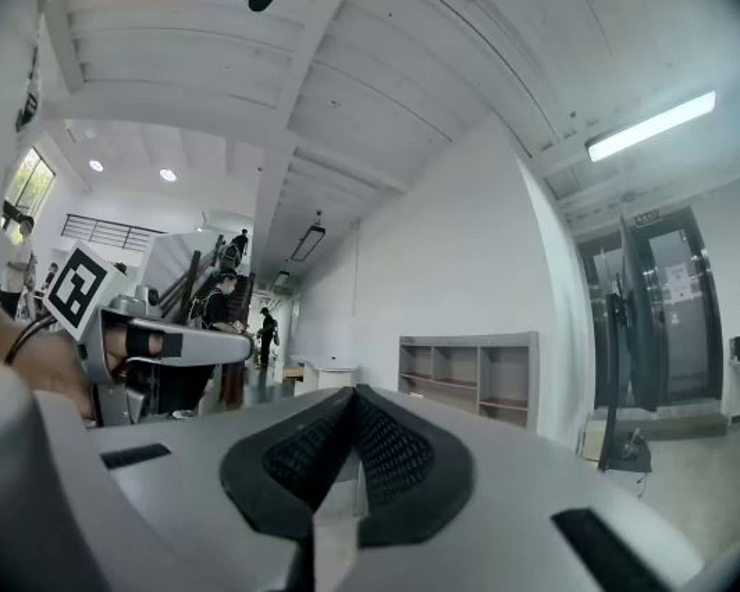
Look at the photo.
I want the one farther from the camera, the spot at pixel column 436, row 171 or the spot at pixel column 349, row 97. Answer: spot at pixel column 436, row 171
How far is the spot at pixel column 349, row 97 located from the spot at pixel column 494, row 154 in m? Roughly is fine. Answer: 1.1
Give me the range from the camera to the spot at pixel column 385, row 129. Measure in m. Roughly is fine. Answer: 1.4
